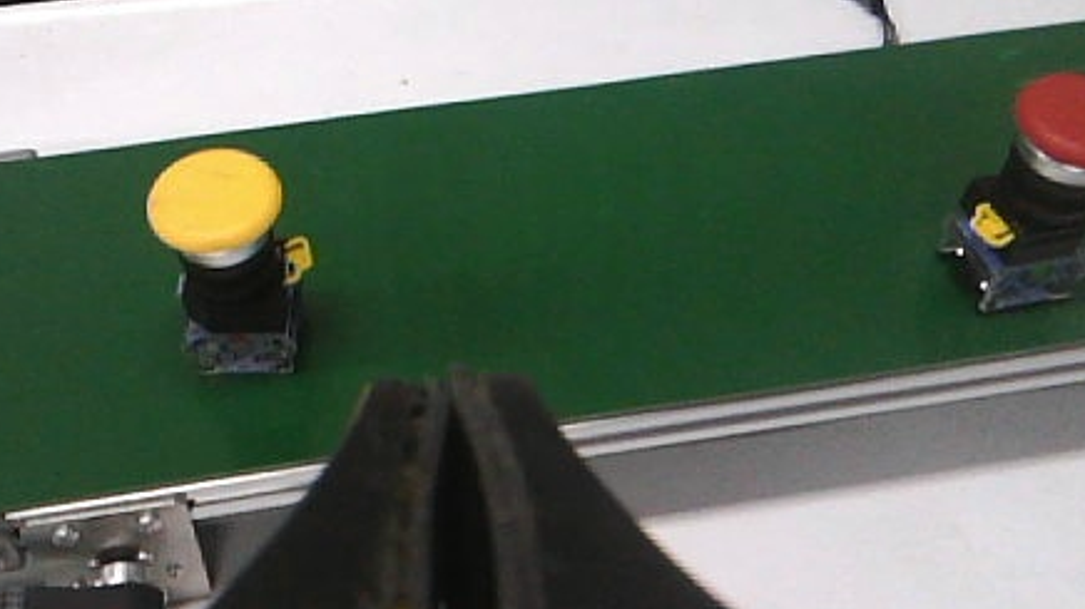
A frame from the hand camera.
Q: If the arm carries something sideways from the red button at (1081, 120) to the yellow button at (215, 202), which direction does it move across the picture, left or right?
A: left
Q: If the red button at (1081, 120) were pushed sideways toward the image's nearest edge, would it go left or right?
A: right
